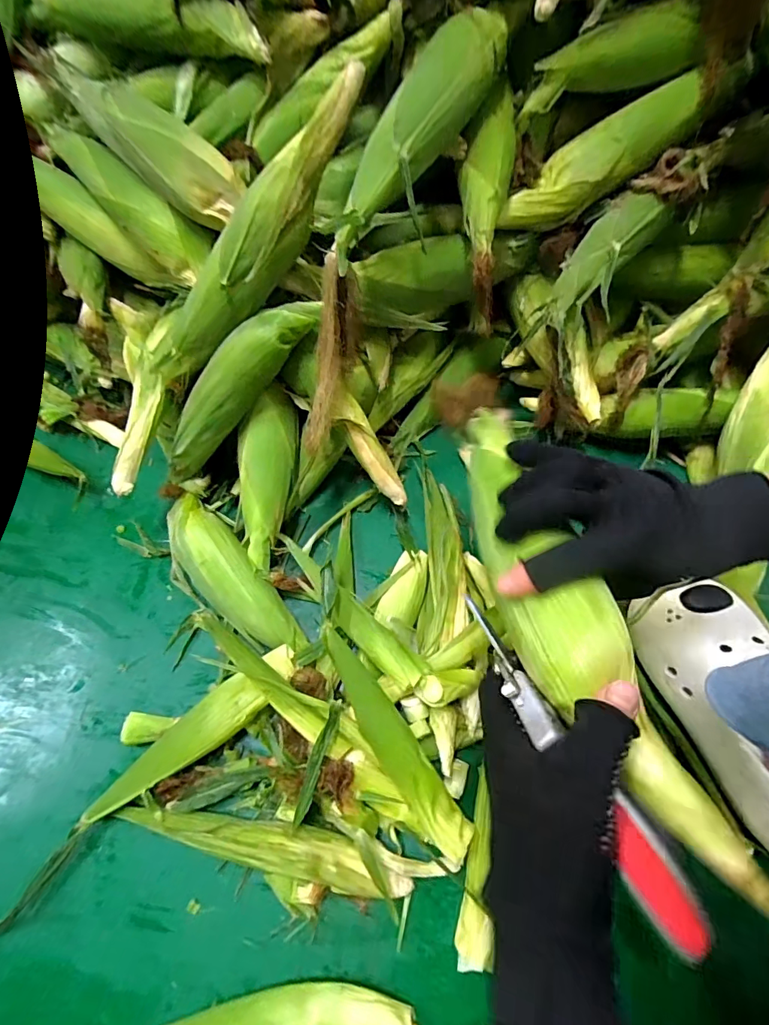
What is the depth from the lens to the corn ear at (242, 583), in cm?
49.1
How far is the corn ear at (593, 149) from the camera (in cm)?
48.1
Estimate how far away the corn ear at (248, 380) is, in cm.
48.6
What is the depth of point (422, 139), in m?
0.388
